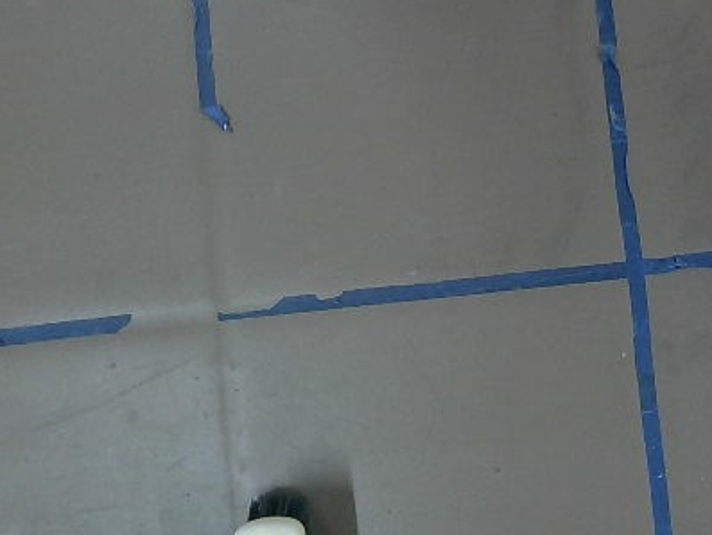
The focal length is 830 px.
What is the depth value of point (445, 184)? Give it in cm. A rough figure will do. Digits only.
50
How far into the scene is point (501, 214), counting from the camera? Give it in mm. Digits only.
495
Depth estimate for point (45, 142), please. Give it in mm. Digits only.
527
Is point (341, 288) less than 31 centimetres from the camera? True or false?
false
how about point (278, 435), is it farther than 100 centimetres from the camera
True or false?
false
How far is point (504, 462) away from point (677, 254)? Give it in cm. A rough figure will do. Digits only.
16
